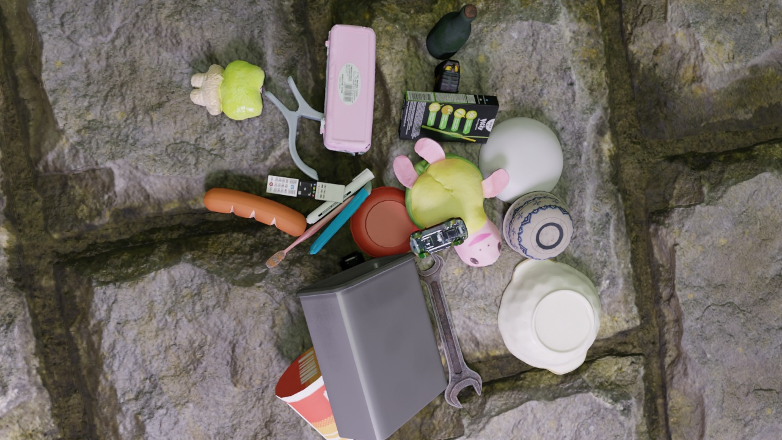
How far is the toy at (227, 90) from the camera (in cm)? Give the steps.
Edges: (190, 82), (264, 82)
Actual span across the view ≈ 11.5 cm
Span in pixels = 264 - 190 = 74 px
Focal length ≈ 560 px
Distance = focal length × actual span / span in pixels = 560 × 11.5 / 74 = 87.0 cm
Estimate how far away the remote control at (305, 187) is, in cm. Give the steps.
Edges: (266, 183), (344, 194)
Actual span across the view ≈ 12.6 cm
Span in pixels = √((344 - 266)² + (194 - 183)²) = 79 px
Distance = focal length × actual span / span in pixels = 560 × 12.6 / 79 = 89.3 cm
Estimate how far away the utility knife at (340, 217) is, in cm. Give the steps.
Edges: (371, 185), (309, 254)
Actual span across the view ≈ 15.0 cm
Span in pixels = √((371 - 309)² + (254 - 185)²) = 93 px
Distance = focal length × actual span / span in pixels = 560 × 15.0 / 93 = 90.3 cm
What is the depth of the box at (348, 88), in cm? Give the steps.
Edges: (352, 25), (347, 153)
Actual span across the view ≈ 20.2 cm
Span in pixels = √((352 - 347)² + (153 - 25)²) = 128 px
Distance = focal length × actual span / span in pixels = 560 × 20.2 / 128 = 88.4 cm
